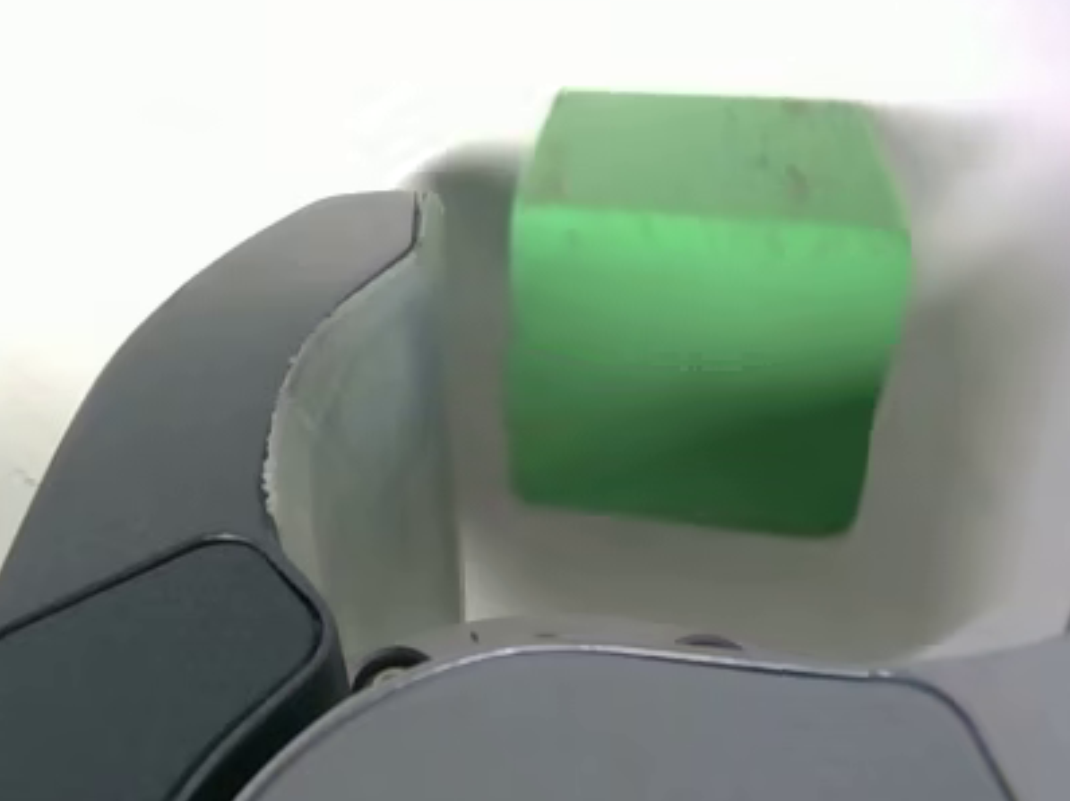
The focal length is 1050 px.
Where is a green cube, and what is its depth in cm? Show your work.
Position in the image: (711, 248)
Endpoints: (511, 306), (898, 321)
Span in pixels = sqrt((898 - 511)^2 + (321 - 306)^2) = 387 px
Physical span: about 3.8 cm
Distance from the camera = focal length * physical span / span in pixels = 1050 * 3.8 / 387 = 10.3 cm
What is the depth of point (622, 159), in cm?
11.7
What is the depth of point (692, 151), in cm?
11.9
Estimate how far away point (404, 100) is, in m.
0.147
